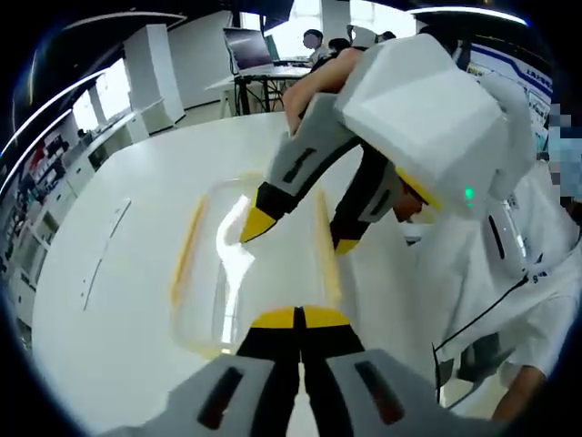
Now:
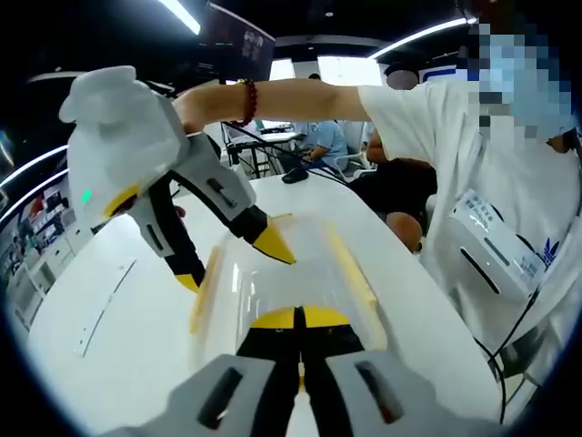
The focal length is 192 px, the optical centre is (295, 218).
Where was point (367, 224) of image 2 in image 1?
hidden
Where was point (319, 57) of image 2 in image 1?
[351, 0]
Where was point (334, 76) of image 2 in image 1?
[364, 20]
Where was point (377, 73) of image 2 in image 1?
[413, 28]
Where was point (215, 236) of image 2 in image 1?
[210, 175]
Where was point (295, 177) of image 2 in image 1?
hidden
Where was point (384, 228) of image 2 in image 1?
hidden
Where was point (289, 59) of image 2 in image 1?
out of view
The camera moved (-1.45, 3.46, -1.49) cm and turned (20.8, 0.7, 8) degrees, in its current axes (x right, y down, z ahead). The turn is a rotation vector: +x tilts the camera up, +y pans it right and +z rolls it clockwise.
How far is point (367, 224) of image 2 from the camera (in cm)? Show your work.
In image 1: hidden, so can't triangulate
Depth: about 34.9 cm
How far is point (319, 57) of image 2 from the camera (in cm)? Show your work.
In image 1: (351, 0)
Lens distortion: too large to triangulate
Depth: about 346.7 cm
